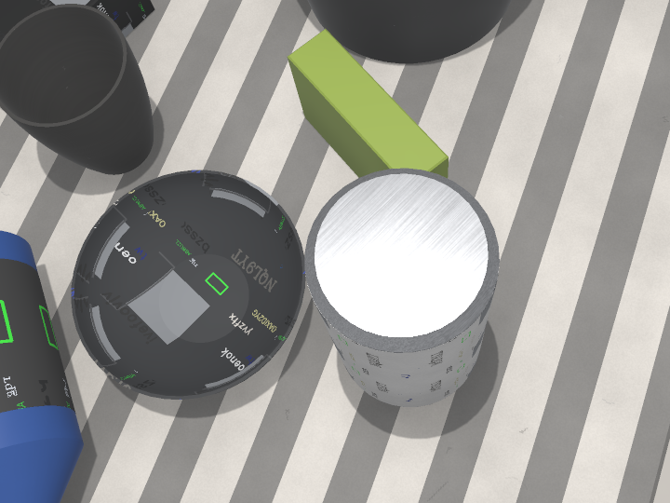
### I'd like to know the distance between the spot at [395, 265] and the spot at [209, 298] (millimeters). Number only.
155

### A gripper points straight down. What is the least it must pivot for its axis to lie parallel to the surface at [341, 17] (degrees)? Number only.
5

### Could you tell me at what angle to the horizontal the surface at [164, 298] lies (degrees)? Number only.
1

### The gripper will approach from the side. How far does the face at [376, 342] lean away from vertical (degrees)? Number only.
45

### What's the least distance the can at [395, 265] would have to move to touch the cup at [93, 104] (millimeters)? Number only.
124

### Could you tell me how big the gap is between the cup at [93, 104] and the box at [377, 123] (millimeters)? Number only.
70

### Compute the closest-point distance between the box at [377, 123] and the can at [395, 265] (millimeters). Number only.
18

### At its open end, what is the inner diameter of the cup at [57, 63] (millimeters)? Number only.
60

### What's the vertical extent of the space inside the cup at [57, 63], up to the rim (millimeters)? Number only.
69

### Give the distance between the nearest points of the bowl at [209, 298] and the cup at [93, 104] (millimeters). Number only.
20

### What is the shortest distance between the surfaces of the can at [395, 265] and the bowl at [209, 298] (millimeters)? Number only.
14

